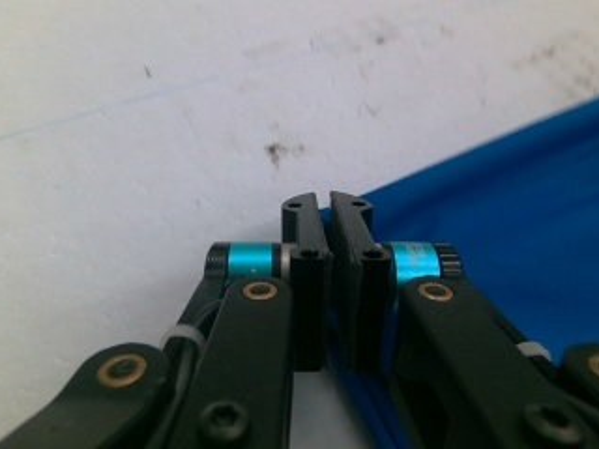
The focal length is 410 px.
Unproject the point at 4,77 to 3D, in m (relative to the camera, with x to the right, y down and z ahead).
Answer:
(-0.102, -0.051, 0.136)

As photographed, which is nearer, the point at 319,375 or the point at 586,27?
the point at 319,375

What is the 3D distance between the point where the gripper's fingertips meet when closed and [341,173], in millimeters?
31

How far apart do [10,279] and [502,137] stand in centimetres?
16.0

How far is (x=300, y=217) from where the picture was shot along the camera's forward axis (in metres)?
0.093

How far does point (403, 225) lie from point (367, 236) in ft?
0.106

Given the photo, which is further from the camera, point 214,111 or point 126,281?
point 214,111

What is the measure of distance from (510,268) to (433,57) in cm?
10.0

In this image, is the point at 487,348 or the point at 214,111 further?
the point at 214,111

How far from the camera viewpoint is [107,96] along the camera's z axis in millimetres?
137

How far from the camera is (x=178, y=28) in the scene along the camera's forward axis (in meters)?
0.158

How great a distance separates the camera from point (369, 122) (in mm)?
145

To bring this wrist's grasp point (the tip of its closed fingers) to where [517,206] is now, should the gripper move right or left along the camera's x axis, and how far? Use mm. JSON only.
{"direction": "right", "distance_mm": 59}

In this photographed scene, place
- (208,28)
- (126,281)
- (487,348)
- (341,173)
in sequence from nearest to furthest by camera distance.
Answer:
(487,348), (126,281), (341,173), (208,28)

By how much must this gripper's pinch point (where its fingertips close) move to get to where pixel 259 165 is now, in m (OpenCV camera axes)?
(-0.020, -0.025, 0.017)

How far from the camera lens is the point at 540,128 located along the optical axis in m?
0.143

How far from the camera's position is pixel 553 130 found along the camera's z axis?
0.143m

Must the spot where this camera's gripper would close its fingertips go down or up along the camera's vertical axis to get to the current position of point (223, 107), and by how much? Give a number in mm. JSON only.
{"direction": "up", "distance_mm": 47}

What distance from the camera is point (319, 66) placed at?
0.157 metres

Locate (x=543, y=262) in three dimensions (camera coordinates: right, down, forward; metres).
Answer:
(0.066, 0.010, 0.111)

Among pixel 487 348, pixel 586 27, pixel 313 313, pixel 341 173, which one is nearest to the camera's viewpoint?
pixel 487 348

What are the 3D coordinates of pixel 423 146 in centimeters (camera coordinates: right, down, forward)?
(4.3, -2.7, 14.2)

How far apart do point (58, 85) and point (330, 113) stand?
0.313ft

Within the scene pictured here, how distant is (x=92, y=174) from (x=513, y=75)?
16.4 centimetres

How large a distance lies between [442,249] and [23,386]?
100 mm

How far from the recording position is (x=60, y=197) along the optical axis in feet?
0.380

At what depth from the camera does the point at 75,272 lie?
0.106 meters
